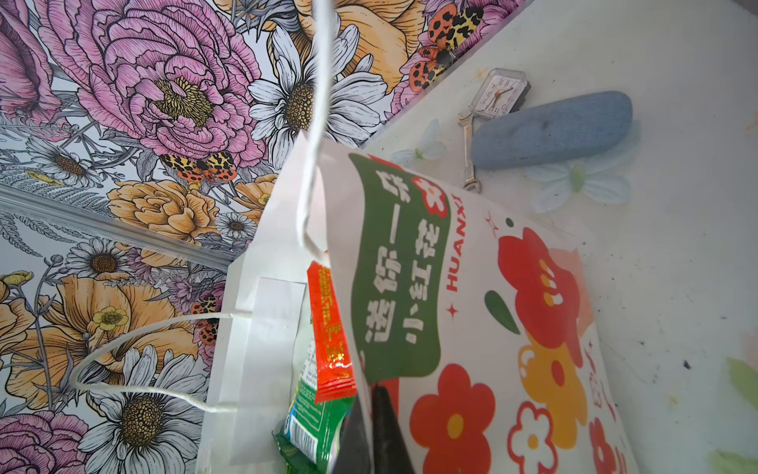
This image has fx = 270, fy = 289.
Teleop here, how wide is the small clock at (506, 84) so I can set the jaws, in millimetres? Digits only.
62
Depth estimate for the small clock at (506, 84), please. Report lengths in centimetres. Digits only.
35.6
